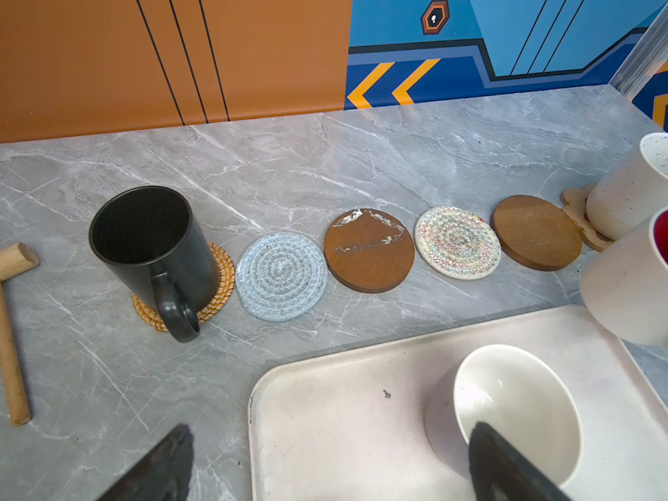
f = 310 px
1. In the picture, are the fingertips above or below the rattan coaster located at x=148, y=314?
below
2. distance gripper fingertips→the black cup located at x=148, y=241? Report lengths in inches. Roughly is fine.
roughly 12 inches
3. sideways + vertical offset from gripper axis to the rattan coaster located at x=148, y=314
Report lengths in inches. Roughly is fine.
left: 7 inches / down: 4 inches
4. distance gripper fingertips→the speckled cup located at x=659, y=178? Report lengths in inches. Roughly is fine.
roughly 17 inches
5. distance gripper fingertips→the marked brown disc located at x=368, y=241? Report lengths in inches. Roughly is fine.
roughly 11 inches
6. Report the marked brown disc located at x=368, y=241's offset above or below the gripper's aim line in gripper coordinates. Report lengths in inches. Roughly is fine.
down: 2 inches
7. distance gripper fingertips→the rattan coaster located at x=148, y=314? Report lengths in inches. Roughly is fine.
roughly 12 inches
